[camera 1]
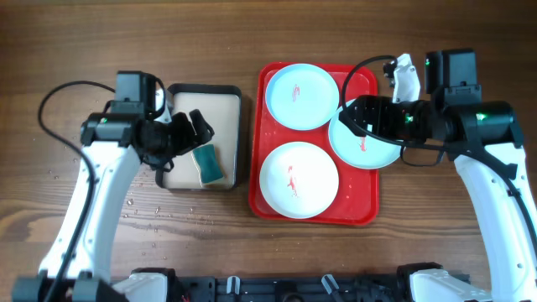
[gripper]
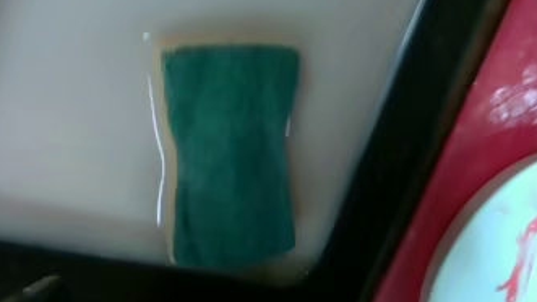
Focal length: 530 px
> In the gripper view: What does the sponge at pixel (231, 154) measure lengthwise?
Approx. 0.102 m
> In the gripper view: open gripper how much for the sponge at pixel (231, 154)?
Approx. 0.054 m
